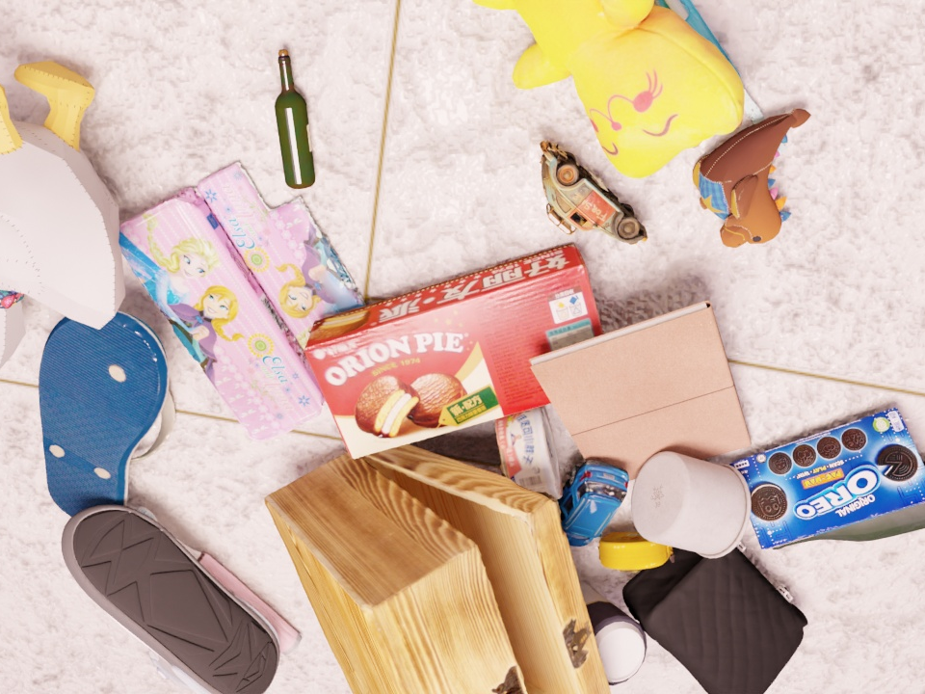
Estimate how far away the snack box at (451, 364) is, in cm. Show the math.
Edges: (321, 394), (597, 307)
Physical size parallel to the image plane ~ 24.1 cm
Apparent size = sqrt((597 - 321)**2 + (394 - 307)**2) = 289 px
Focal length ~ 880 px
Distance from the camera = focal length * physical size / apparent size = 880 * 24.1 / 289 = 73.4 cm
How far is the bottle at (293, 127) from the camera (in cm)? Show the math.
Edges: (283, 48), (301, 188)
Physical size parallel to the image plane ~ 11.0 cm
Apparent size = sqrt((301 - 283)**2 + (188 - 48)**2) = 141 px
Distance from the camera = focal length * physical size / apparent size = 880 * 11.0 / 141 = 68.7 cm
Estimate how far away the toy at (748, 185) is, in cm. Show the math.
Edges: (763, 119), (763, 243)
Physical size parallel to the image plane ~ 9.5 cm
Apparent size = 243 - 119 = 124 px
Distance from the camera = focal length * physical size / apparent size = 880 * 9.5 / 124 = 67.4 cm
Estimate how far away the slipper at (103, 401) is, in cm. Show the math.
Edges: (67, 318), (84, 509)
Physical size parallel to the image plane ~ 17.7 cm
Apparent size = sqrt((84 - 67)**2 + (509 - 318)**2) = 192 px
Distance from the camera = focal length * physical size / apparent size = 880 * 17.7 / 192 = 81.1 cm
